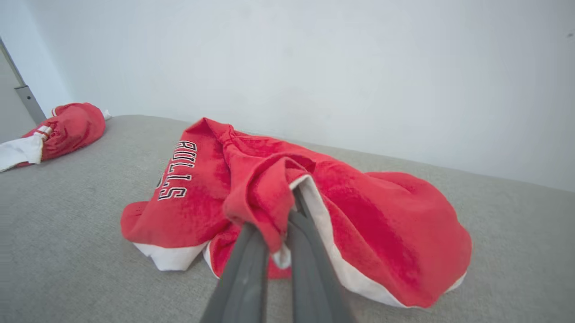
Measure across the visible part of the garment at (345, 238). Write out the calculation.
Actual size ≈ 26.2 cm
Opposite edges: (157, 187), (466, 271)
Size in the image = sqrt((466 - 157)^2 + (271 - 187)^2) = 320 px
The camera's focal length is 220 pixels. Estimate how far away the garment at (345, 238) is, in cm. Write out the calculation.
Distance = focal length * actual size / size in the image = 220 * 26.2 / 320 = 18.0 cm
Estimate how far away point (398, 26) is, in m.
0.398
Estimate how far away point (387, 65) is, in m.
0.436
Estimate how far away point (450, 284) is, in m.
0.162
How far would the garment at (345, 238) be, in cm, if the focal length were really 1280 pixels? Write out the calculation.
Distance = focal length * actual size / size in the image = 1280 * 26.2 / 320 = 104.8 cm
